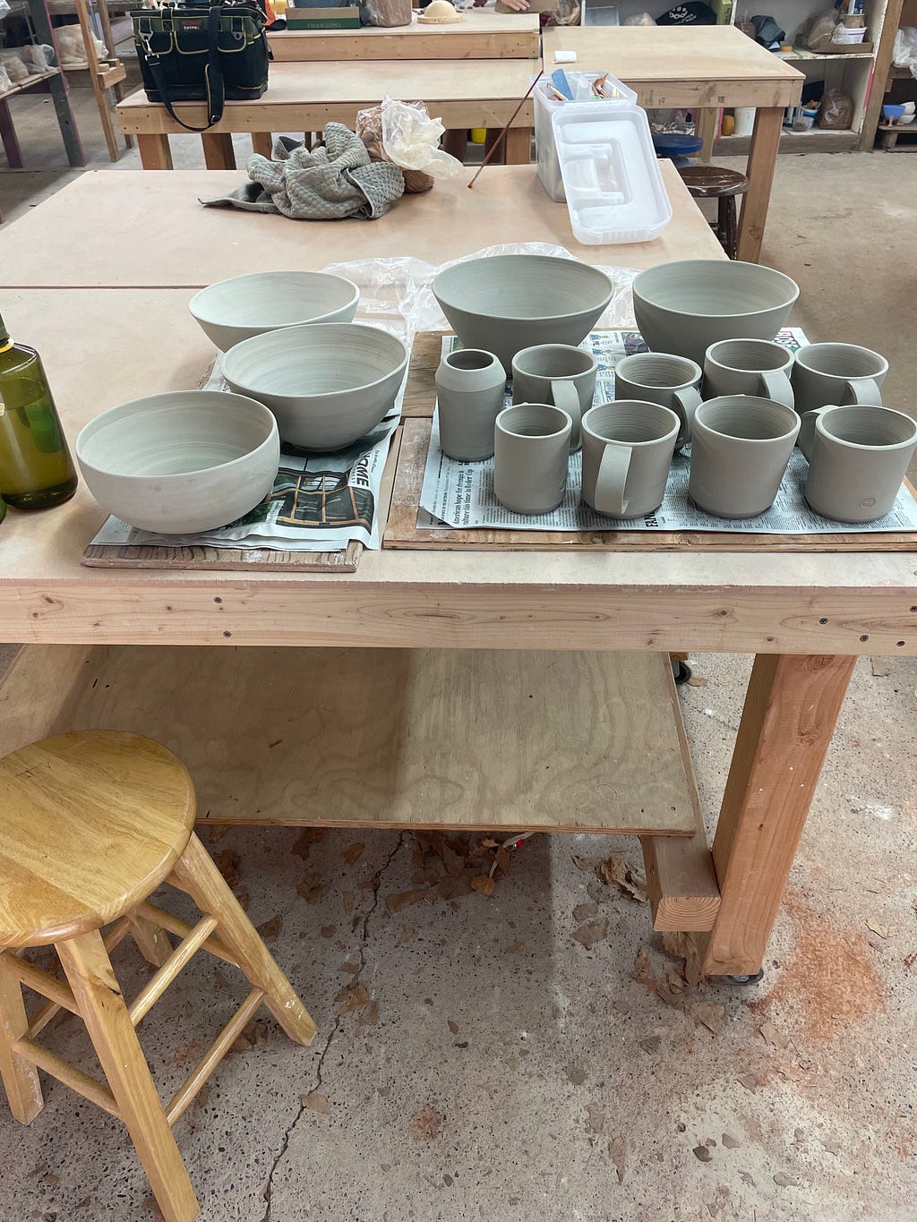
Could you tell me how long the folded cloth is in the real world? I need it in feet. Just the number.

1.1

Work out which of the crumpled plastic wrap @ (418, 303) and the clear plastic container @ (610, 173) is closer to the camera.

crumpled plastic wrap

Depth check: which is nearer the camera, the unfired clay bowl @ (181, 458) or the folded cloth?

unfired clay bowl

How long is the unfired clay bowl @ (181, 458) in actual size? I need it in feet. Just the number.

0.6

